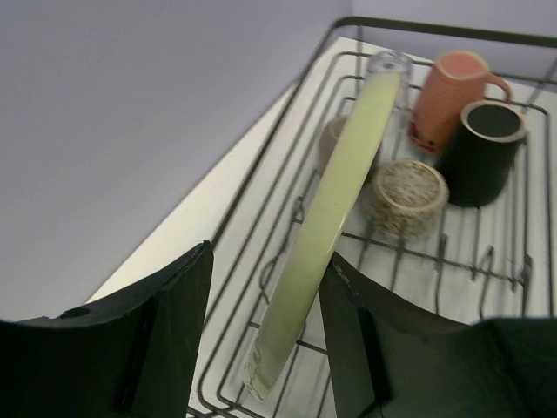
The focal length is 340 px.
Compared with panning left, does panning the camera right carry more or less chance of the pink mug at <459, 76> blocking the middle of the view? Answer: more
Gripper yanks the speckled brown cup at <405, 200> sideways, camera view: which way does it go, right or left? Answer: left
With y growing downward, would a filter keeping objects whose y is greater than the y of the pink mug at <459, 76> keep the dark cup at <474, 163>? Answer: yes
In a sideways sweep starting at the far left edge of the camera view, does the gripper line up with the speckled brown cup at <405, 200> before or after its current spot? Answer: after
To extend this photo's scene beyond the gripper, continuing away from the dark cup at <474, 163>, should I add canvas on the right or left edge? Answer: left
